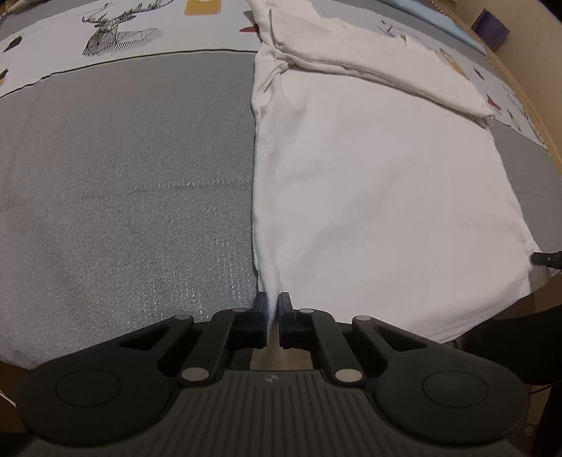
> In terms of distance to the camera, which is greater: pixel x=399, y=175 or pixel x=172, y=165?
pixel x=399, y=175
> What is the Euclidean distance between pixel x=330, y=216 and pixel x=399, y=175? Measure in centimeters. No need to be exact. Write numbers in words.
ten centimetres
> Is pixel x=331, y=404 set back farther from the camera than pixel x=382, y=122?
nope
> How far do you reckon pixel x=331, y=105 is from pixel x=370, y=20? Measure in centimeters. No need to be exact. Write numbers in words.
forty centimetres
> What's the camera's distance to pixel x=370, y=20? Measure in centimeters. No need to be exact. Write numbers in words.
forty centimetres
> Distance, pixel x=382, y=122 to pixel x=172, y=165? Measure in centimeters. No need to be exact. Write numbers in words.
twenty-three centimetres
